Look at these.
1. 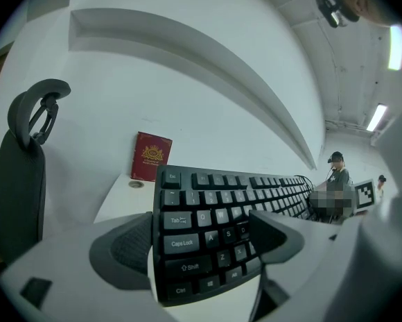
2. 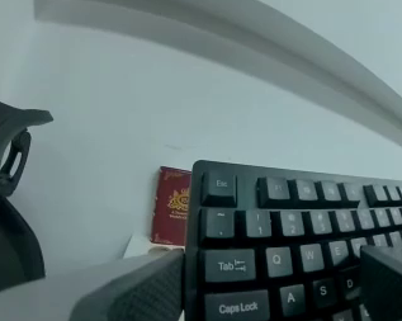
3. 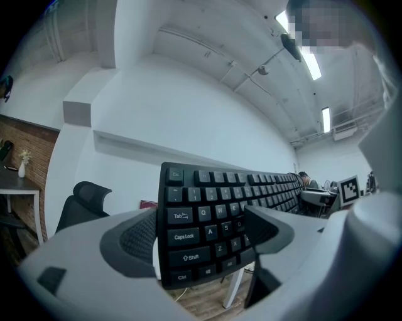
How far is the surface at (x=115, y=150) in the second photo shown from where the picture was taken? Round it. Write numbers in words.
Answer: fifty-seven centimetres
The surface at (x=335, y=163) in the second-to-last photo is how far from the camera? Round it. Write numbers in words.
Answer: sixty-five centimetres
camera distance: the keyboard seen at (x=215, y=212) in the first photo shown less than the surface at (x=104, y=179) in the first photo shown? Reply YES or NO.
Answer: YES
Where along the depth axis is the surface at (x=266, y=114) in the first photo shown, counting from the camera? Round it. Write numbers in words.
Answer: seventy-six centimetres
